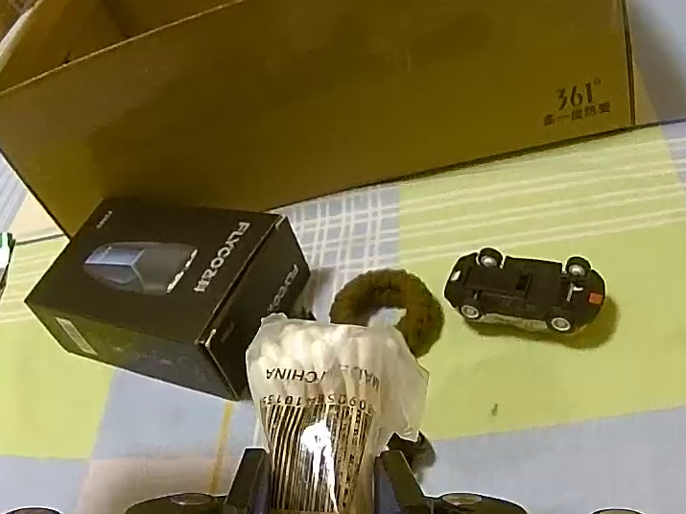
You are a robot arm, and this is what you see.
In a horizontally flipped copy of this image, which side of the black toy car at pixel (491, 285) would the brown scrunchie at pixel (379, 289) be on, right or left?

right

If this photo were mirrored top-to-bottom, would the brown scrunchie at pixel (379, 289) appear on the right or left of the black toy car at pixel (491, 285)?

left

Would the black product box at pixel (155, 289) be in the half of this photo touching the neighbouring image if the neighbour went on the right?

no

